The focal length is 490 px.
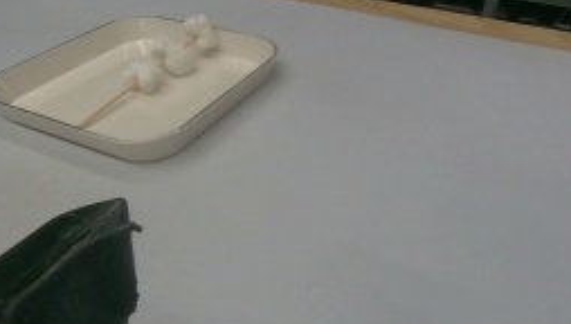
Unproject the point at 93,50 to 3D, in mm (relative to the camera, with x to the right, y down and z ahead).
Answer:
(-145, -84, 387)

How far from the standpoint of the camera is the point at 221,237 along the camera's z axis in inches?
8.89

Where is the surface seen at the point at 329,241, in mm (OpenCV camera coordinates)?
(20, 36, 220)

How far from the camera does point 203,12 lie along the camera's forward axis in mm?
470

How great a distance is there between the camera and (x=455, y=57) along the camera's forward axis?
1.216ft

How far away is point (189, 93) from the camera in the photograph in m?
0.336

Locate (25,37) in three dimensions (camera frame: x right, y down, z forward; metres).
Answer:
(-0.218, -0.104, 0.433)

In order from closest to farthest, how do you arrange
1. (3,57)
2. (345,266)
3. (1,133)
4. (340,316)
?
(340,316) < (345,266) < (1,133) < (3,57)

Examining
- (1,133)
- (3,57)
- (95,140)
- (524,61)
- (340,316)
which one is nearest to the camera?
(340,316)

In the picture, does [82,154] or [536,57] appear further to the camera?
[536,57]

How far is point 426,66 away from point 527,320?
0.223 metres

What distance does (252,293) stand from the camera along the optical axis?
19.8cm

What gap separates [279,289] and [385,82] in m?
0.193

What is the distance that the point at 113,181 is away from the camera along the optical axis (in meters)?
0.264

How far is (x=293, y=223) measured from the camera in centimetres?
23.1

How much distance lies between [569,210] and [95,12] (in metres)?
0.432

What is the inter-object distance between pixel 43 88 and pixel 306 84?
0.180m

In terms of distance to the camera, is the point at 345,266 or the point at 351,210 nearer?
the point at 345,266

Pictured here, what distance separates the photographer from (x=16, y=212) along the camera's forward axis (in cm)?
24.8

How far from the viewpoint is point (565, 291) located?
0.620 feet

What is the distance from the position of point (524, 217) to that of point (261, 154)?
5.57 inches

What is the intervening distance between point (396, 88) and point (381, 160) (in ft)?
0.279

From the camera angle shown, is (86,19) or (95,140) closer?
(95,140)
